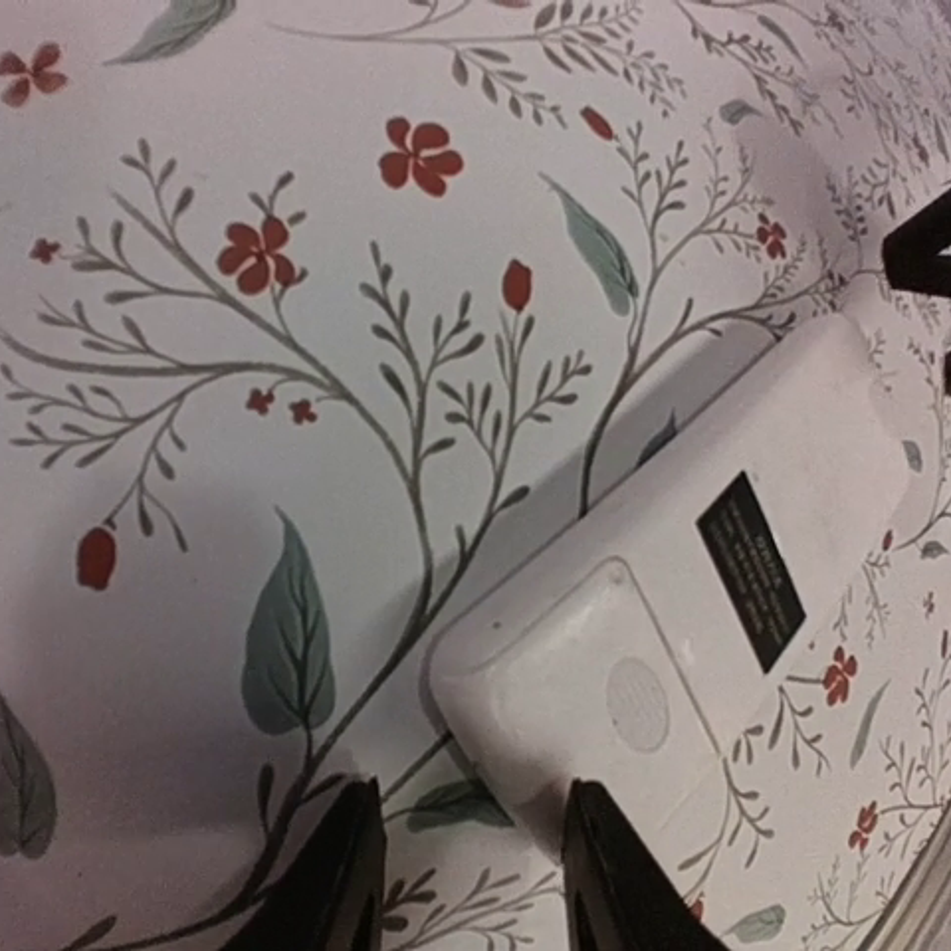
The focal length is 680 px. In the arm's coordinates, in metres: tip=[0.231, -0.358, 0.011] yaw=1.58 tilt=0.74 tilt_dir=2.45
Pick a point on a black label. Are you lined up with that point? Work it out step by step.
Black label: pixel (738, 533)
Going straight down, the gripper lands at: (439, 792)
Error right in the picture ≈ 0.050 m
Error up in the picture ≈ 0.043 m
Picture right, in the arm's axes = (cos(yaw), sin(yaw)) = (cos(1.58), sin(1.58)) = (-0.009, 1.000)
Picture up, in the arm's axes = (-sin(yaw), cos(yaw)) = (-1.000, -0.009)
Move = error right × picture right + error up × picture up = 0.050 × (-0.009, 1.000) + 0.043 × (-1.000, -0.009) = (-0.043, 0.050) m
Target = tip + move = (0.231, -0.358) + (-0.043, 0.050) = (0.188, -0.308) m
Length of the move = √((-0.043)² + 0.050²) = 0.066 m
Lined up (within 0.02 m)? 0.066 ≥ 0.02, so no
